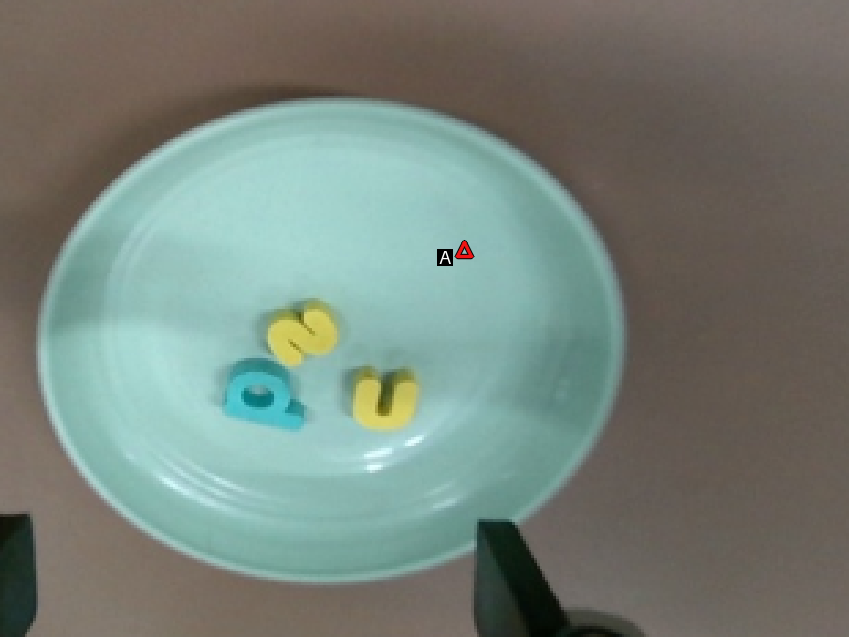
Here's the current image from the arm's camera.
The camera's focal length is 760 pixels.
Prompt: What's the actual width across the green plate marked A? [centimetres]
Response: Measured across, the green plate marked A comes to 19 cm.

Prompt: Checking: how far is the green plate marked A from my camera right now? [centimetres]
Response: From the viewpoint of this photo, the green plate marked A is 26 cm away.

